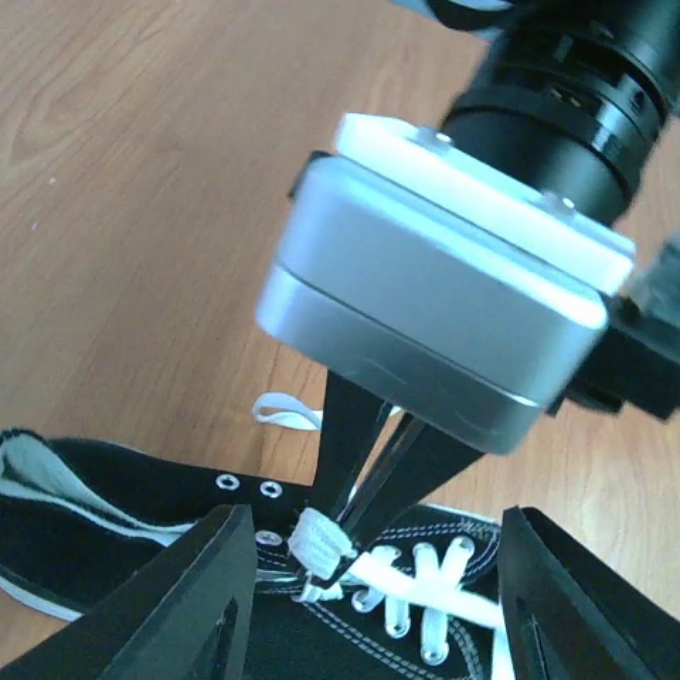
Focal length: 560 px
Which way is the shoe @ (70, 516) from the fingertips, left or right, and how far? Left 10.3cm.
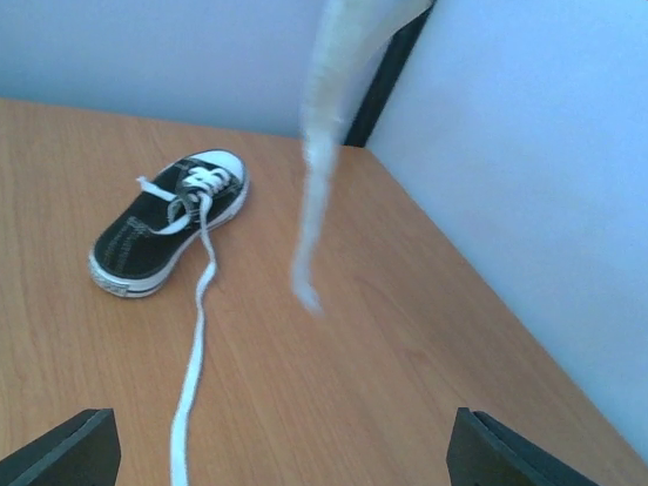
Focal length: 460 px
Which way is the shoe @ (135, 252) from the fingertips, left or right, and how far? Left 11.8cm.
